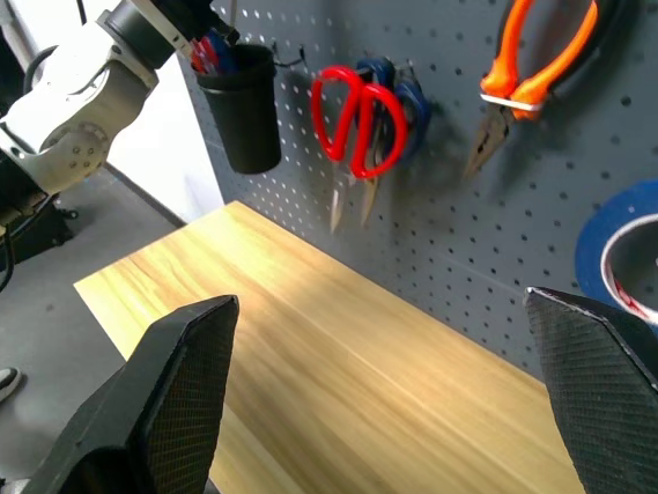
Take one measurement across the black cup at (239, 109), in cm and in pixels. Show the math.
Real size ≈ 6.3 cm
Opposite edges: (211, 111), (274, 107)
Apparent size = √((274 − 211)² + (111 − 107)²) = 63 px
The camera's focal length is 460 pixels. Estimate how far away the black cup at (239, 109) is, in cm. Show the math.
Distance from the camera = focal length × real size / apparent size = 460 × 6.3 / 63 = 46.0 cm
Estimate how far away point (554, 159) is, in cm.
32.5
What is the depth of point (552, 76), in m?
0.27
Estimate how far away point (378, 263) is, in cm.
60.6
